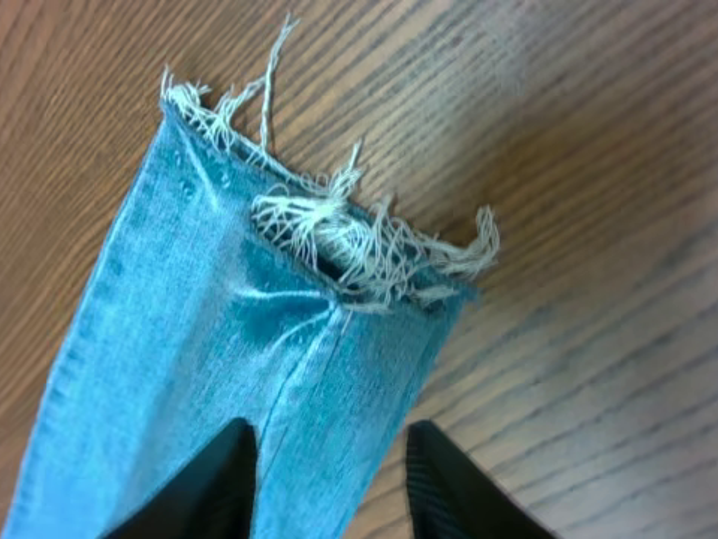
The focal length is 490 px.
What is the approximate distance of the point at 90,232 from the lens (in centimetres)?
20.4

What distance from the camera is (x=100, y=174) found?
0.193 m

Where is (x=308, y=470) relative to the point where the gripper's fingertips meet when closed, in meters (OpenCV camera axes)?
(-0.015, 0.048, 0.104)

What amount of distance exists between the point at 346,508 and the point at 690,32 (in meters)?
0.196

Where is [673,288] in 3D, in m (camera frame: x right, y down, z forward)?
(0.089, 0.005, 0.143)

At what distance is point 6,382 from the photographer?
249 millimetres

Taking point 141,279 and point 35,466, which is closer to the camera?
point 141,279

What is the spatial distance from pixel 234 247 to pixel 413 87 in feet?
0.282

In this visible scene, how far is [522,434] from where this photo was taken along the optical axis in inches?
6.66

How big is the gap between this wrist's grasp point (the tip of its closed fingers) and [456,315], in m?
0.081

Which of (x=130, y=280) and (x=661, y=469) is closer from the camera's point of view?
(x=661, y=469)

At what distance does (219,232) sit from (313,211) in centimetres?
4.2

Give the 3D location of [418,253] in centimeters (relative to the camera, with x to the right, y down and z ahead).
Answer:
(1.9, -0.5, 16.0)

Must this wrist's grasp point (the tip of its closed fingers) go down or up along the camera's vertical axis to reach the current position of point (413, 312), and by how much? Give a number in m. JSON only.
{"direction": "up", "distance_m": 0.020}

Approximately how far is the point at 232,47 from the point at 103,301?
0.122 m

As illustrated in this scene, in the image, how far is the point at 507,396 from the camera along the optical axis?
0.547ft

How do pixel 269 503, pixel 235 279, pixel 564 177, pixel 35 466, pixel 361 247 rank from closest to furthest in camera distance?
pixel 564 177, pixel 361 247, pixel 235 279, pixel 269 503, pixel 35 466

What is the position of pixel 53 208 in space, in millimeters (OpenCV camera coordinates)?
(-136, -27, 206)

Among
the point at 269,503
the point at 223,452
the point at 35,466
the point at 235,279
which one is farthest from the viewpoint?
the point at 35,466

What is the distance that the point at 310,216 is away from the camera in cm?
16.5

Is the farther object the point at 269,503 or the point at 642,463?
the point at 269,503

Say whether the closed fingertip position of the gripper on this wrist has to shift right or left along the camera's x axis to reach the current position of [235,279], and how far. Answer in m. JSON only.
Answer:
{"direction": "left", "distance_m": 0.041}

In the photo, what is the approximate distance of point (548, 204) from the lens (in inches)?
5.76

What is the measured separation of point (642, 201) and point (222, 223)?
137 mm

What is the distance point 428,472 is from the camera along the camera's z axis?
0.075m

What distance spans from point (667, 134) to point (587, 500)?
0.394 feet

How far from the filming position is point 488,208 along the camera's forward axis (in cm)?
15.1
